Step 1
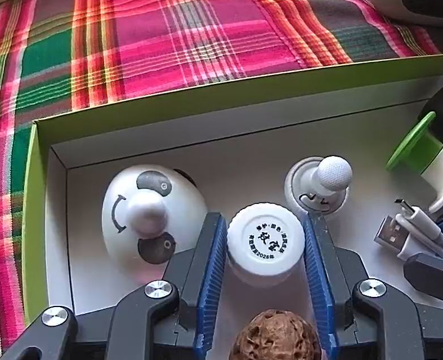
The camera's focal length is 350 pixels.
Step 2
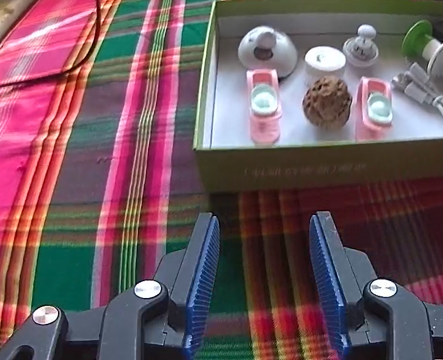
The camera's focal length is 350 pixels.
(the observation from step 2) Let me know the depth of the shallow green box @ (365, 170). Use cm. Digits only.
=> 15.5
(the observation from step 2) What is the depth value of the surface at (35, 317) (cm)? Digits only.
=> 7.2
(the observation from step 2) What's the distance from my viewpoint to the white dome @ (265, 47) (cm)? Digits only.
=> 21.0
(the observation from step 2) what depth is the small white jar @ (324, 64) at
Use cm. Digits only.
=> 19.8
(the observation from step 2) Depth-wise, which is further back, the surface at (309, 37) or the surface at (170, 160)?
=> surface at (309, 37)
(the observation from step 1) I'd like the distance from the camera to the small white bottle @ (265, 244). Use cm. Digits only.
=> 11.1
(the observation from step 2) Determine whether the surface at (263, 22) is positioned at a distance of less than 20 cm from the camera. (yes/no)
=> No
